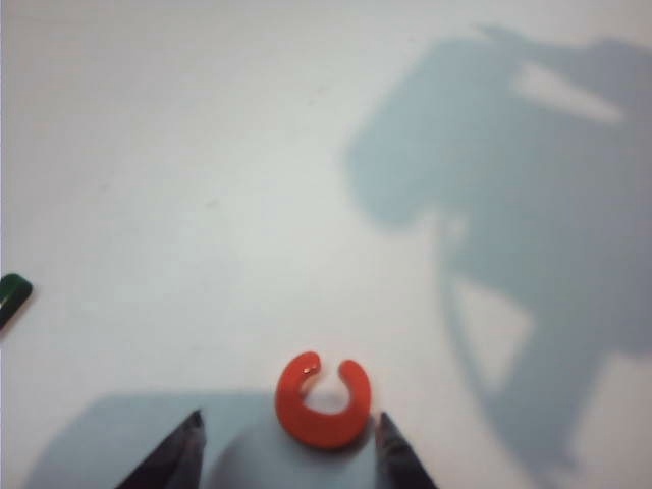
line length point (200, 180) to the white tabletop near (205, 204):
0.009 m
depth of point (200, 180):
0.149 m
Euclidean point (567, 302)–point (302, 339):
0.076 m
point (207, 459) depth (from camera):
0.112 m
